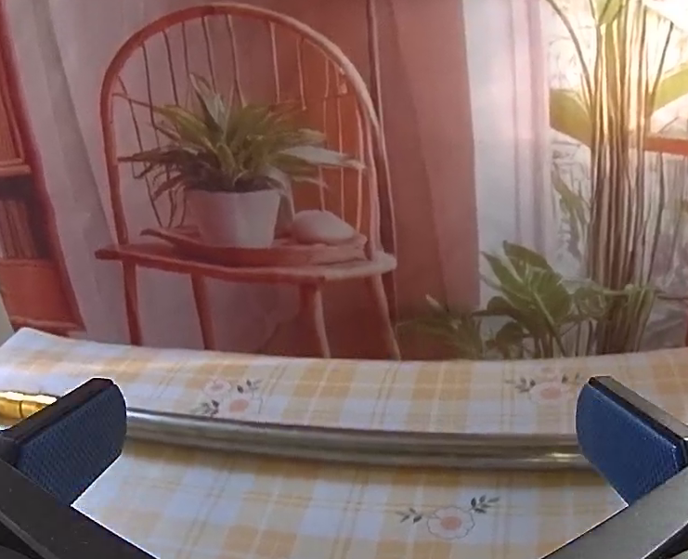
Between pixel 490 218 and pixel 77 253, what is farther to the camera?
pixel 77 253

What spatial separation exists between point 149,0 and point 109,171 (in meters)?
0.266

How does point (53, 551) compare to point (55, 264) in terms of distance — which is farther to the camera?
point (55, 264)

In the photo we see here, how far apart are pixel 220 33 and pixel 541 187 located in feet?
1.444

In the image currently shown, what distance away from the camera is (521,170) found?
80.8 cm

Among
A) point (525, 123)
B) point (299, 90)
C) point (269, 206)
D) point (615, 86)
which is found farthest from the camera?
point (269, 206)

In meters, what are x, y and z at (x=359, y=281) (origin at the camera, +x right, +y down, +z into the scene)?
(0.021, 0.003, 0.944)

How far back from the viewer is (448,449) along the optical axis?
48.9cm

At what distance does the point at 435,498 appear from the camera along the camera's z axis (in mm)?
478

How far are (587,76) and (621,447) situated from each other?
702 mm

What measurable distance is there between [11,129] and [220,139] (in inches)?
14.66

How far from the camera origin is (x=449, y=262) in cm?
90.0

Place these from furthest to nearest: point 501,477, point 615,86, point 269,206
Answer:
point 269,206
point 615,86
point 501,477

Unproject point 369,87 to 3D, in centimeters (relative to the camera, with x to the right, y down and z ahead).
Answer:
(3.0, -22.9, 81.2)

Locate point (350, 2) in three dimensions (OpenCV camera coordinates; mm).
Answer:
(7, -321, 766)

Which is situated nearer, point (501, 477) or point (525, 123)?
point (501, 477)

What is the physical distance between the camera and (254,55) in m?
0.830

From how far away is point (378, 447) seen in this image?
1.647 ft

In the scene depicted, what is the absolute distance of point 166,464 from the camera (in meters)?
0.538

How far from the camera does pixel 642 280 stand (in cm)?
81.2

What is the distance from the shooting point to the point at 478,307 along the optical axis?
91.8 cm

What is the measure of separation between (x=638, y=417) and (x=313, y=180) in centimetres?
80.1

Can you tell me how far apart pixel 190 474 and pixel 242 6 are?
22.02 inches
